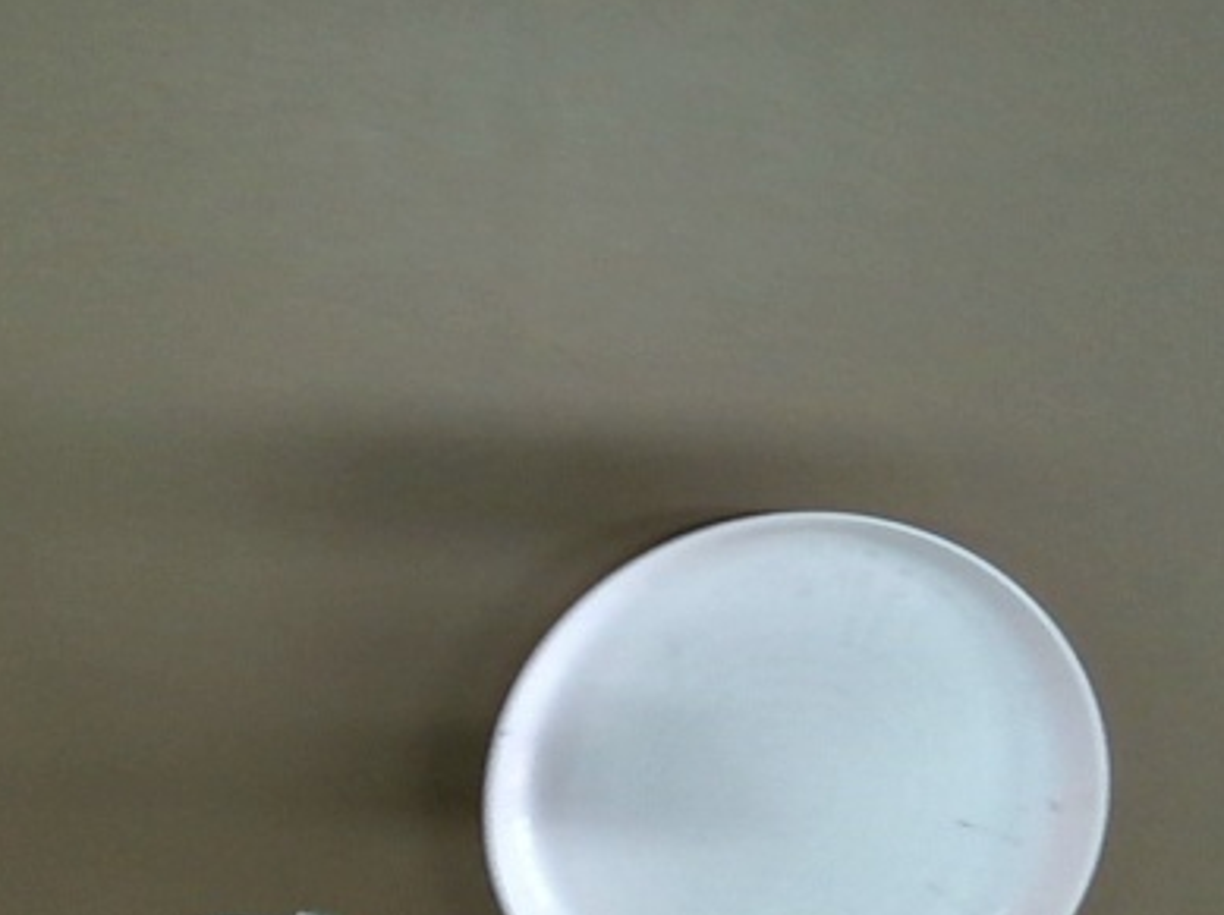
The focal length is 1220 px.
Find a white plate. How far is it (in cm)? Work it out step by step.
Location: (803, 753)
Endpoints: (519, 675), (1084, 888)
Span in pixels = √((1084 - 519)² + (888 - 675)²) = 604 px
Physical span ≈ 18.4 cm
Distance from the camera = focal length × physical span / span in pixels = 1220 × 18.4 / 604 = 37.2 cm
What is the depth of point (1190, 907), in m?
0.389
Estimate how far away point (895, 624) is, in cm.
36.4
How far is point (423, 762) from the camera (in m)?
0.382
